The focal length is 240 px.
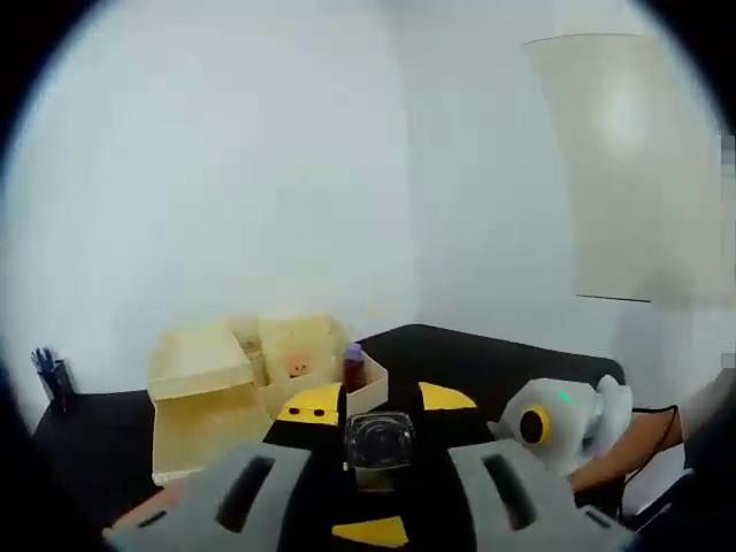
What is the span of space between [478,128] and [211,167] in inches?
28.21

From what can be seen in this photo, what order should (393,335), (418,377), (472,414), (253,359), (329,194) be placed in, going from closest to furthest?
(472,414) → (253,359) → (418,377) → (329,194) → (393,335)

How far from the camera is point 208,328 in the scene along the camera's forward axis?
0.364 meters

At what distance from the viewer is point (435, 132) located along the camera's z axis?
682 mm

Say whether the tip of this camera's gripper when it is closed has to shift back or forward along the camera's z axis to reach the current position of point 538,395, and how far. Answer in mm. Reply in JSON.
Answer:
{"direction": "back", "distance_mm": 23}

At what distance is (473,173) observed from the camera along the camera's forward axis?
24.41 inches

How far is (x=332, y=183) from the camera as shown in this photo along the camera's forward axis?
59.9 centimetres

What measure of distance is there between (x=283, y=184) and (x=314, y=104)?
26.7 cm

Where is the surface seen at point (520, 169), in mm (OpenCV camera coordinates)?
(395, -286, 515)

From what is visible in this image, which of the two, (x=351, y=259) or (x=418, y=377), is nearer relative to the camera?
(x=418, y=377)

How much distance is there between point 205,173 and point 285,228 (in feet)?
0.767

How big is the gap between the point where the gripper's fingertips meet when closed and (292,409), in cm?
5.0

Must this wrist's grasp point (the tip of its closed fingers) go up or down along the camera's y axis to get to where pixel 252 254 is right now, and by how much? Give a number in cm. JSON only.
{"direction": "up", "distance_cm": 9.9}

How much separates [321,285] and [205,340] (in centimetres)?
33.6

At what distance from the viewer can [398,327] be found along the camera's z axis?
2.593 ft

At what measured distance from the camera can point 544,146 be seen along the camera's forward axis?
1.469 ft

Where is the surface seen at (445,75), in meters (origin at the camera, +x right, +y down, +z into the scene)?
(0.255, -0.699, 0.598)

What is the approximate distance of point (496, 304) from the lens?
0.624 meters

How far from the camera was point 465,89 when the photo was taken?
1.858ft

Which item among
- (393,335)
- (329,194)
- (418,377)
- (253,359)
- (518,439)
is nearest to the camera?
(518,439)

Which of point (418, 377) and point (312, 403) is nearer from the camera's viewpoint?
point (312, 403)

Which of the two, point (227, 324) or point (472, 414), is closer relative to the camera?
point (472, 414)

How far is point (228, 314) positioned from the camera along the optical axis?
0.454 m

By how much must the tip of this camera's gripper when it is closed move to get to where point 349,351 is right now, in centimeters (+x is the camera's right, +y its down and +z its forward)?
(-3.4, 6.8, 24.9)

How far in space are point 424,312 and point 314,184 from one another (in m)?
0.539

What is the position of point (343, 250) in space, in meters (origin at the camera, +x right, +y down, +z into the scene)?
(-0.076, -0.070, 0.635)

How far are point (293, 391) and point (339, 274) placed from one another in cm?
35.0
